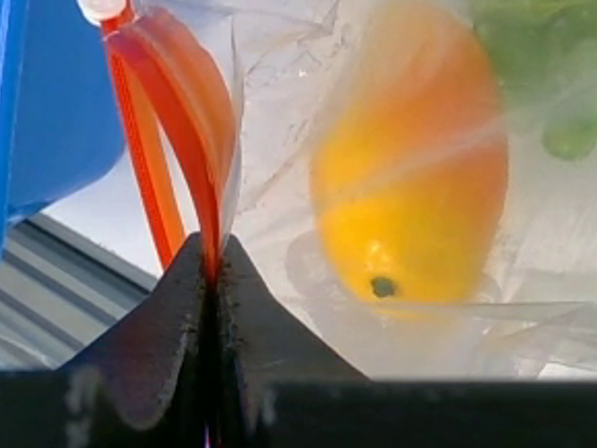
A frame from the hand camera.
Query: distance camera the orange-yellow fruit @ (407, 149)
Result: 25 centimetres
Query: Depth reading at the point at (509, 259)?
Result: 36 centimetres
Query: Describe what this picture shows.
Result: A dark gripper holds the orange edge of a clear plastic bag containing an orange-yellow fruit and something green, with a blue object at the left.
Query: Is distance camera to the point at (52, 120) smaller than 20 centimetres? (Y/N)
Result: N
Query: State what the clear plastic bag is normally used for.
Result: Storing food or small items
